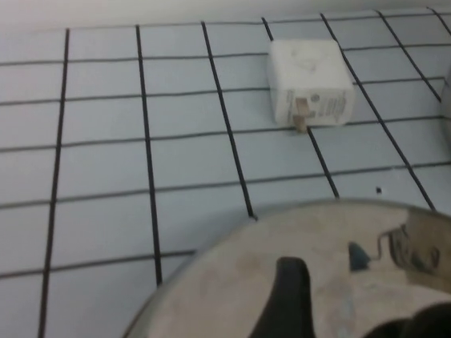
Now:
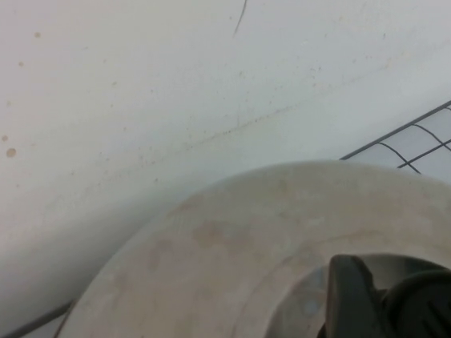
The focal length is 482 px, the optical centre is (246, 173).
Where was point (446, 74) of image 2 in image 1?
out of view
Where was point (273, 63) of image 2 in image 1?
out of view
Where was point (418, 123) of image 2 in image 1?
out of view
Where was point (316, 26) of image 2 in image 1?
out of view
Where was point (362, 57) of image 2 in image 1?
out of view
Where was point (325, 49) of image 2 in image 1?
out of view
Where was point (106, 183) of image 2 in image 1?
out of view
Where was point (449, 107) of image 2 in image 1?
out of view
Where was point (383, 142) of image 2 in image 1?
out of view
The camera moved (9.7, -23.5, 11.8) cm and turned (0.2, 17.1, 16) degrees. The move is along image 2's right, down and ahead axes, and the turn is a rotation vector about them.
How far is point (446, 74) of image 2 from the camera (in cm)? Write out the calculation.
Match in image 1: out of view, so can't triangulate
Depth by eye ≈ 55.4 cm
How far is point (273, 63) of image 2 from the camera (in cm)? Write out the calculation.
Match in image 1: out of view, so can't triangulate
Depth by eye ≈ 36.2 cm
